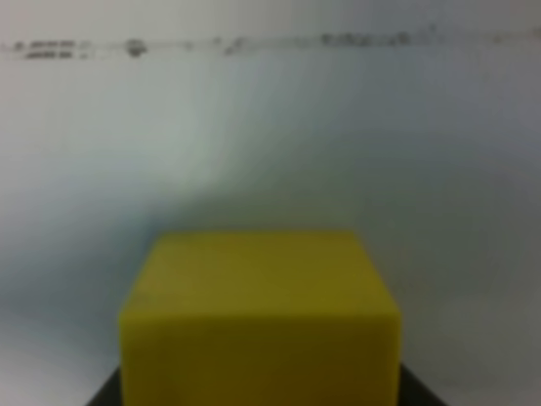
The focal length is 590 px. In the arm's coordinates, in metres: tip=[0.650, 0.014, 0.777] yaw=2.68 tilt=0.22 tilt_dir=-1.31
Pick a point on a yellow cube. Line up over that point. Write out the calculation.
Yellow cube: pixel (258, 351)
Spot straight below the gripper: (242, 383)
Gap right in the picture ≈ 0.004 m
Gap up in the picture ≈ 0.019 m
Picture right, in the arm's axes = (cos(yaw), sin(yaw)) = (cos(2.68), sin(2.68)) = (-0.895, 0.445)
Picture up, in the arm's axes = (-sin(yaw), cos(yaw)) = (-0.445, -0.895)
Move = gap right × picture right + gap up × picture up = 0.004 × (-0.895, 0.445) + 0.019 × (-0.445, -0.895) = (-0.012, -0.015) m
Target = tip + move = (0.650, 0.014) + (-0.012, -0.015) = (0.638, -0.001) m
Length of the move = √((-0.012)² + (-0.015)²) = 0.019 m
Lined up before moving (within 0.02 m)? 0.019 < 0.02, so yes
